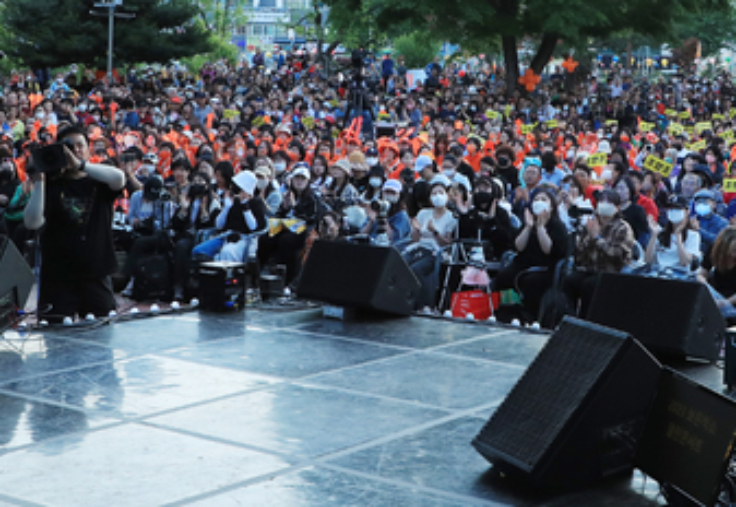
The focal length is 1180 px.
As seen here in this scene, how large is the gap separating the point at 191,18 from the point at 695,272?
3085cm

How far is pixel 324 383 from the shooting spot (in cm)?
707

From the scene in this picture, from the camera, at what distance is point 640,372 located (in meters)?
5.11

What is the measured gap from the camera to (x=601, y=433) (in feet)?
16.8

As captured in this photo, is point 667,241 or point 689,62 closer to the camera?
point 667,241

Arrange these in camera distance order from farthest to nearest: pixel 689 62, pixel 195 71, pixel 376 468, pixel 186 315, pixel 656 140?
pixel 689 62 → pixel 195 71 → pixel 656 140 → pixel 186 315 → pixel 376 468

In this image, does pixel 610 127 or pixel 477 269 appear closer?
pixel 477 269

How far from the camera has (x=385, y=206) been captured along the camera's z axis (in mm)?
13171

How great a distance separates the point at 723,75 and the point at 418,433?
141ft

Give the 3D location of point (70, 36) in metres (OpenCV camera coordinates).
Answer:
(-9.04, -6.69, 37.09)

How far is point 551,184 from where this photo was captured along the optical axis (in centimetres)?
1378

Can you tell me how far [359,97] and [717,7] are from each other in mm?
13281

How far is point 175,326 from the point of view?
874cm

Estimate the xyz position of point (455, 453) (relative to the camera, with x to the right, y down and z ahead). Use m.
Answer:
(0.42, 0.94, 5.69)

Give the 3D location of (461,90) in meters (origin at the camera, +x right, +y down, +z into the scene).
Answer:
(2.69, -4.67, 33.72)

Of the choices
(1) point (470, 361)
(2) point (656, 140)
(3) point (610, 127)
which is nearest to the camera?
(1) point (470, 361)

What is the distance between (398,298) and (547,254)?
1.88 m

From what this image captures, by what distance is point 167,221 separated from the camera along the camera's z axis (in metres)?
12.9

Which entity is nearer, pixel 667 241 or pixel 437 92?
pixel 667 241

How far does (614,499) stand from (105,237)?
14.8 ft

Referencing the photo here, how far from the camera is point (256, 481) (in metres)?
5.26

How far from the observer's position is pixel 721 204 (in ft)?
43.2

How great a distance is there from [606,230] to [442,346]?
256 centimetres
